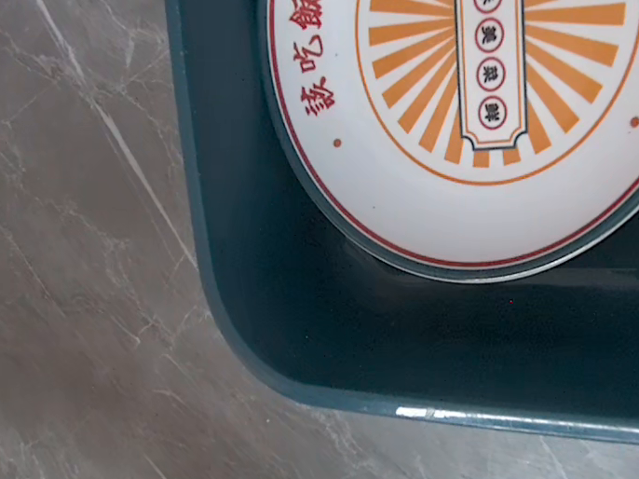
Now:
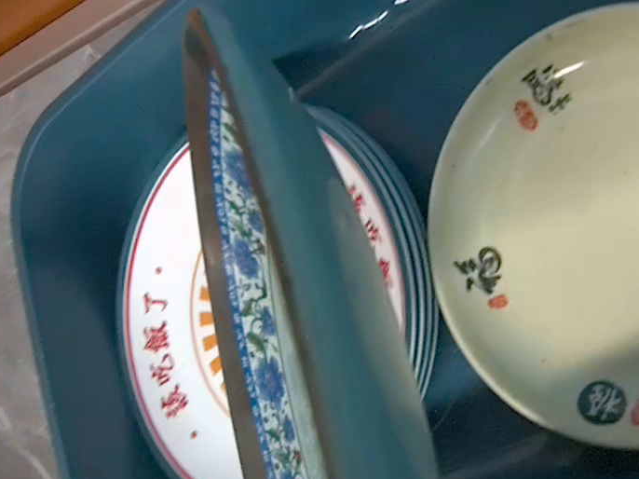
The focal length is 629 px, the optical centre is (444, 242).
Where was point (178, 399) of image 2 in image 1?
[322, 95]
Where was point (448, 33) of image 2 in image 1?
out of view
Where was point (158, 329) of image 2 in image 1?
[311, 0]
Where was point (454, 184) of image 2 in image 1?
out of view
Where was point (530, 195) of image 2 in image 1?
out of view
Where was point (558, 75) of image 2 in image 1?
out of view
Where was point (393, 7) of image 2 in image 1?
out of view
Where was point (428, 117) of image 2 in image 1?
out of view
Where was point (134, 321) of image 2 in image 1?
out of view
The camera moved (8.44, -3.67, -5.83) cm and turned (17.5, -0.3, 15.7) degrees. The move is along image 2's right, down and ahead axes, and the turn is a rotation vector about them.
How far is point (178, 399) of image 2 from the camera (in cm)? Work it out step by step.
In image 1: (322, 95)
Lens distortion: small, but non-square pixels can throw off triangulation
Estimated depth ≈ 31.9 cm
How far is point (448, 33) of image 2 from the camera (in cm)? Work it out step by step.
In image 1: out of view, so can't triangulate
Estimated depth ≈ 28.6 cm
